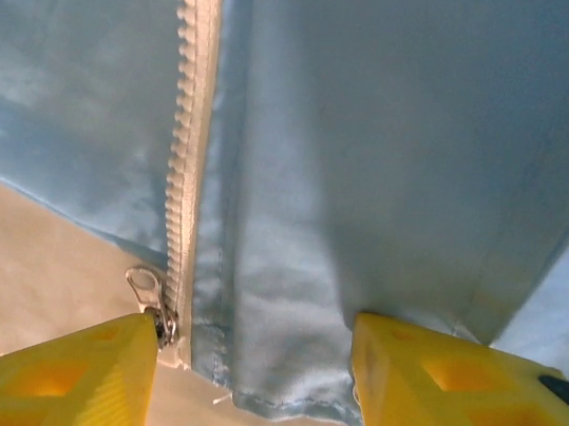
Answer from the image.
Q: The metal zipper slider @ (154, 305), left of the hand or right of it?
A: left
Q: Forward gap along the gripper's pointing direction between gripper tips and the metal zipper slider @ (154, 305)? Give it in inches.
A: 0.8
